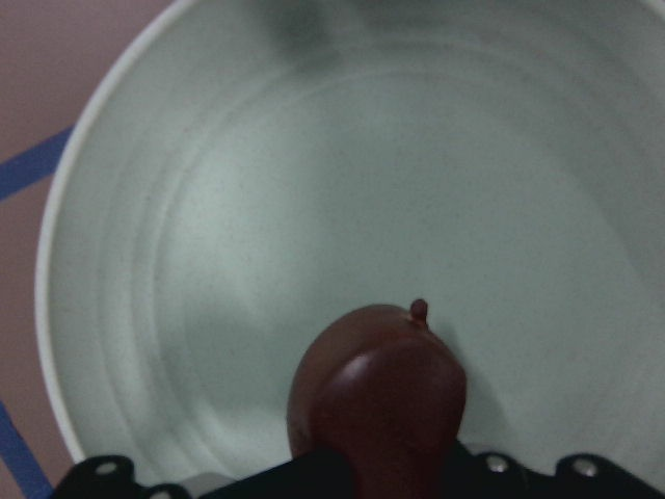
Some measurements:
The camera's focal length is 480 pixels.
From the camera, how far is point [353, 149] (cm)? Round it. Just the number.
14
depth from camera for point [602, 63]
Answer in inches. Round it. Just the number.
5
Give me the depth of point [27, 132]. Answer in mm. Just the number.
144
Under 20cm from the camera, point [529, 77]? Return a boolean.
True
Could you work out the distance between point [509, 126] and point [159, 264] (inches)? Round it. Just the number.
4
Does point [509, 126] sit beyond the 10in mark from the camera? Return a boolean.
False
